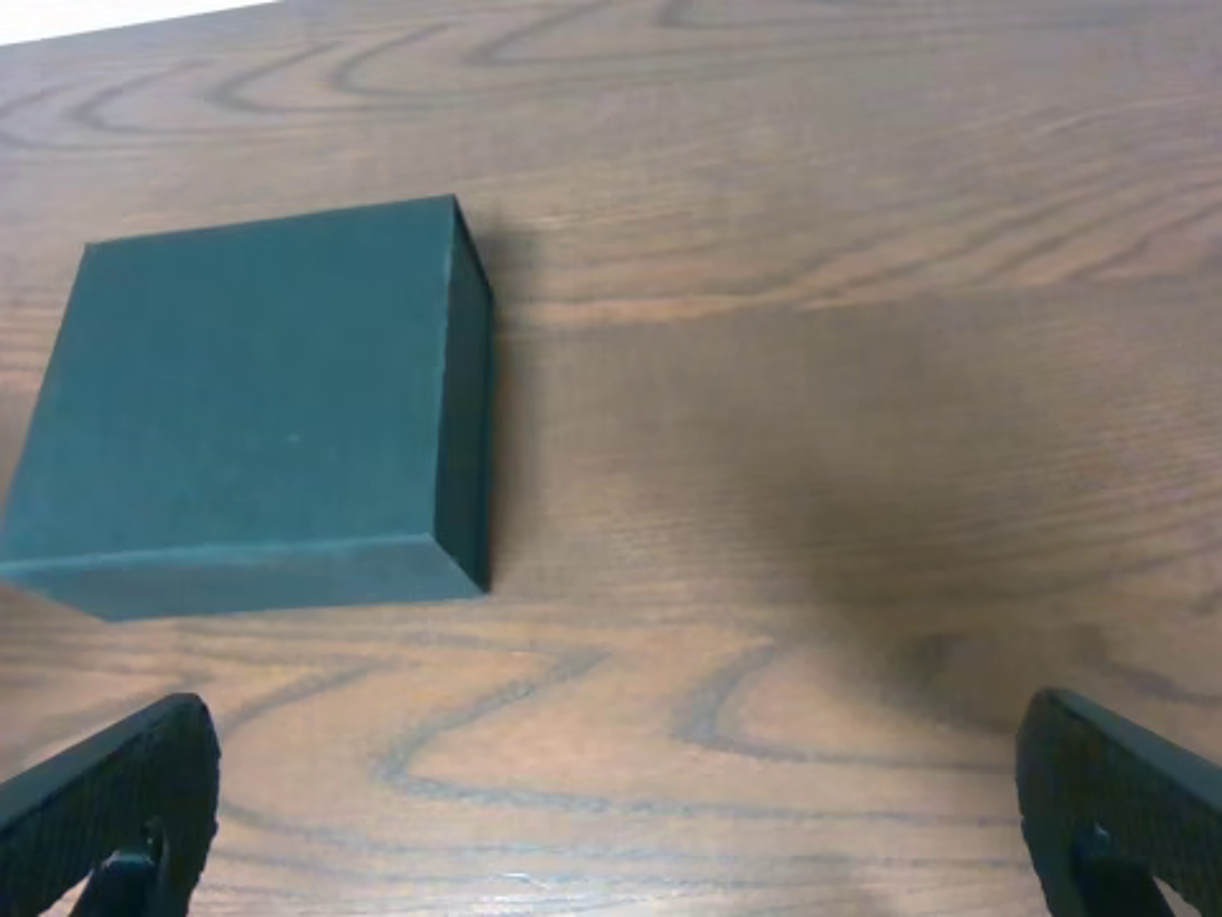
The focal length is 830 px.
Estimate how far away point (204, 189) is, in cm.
55.6
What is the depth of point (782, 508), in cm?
39.9
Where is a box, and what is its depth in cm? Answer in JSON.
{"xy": [250, 467], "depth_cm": 35.2}
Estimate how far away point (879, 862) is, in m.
0.33
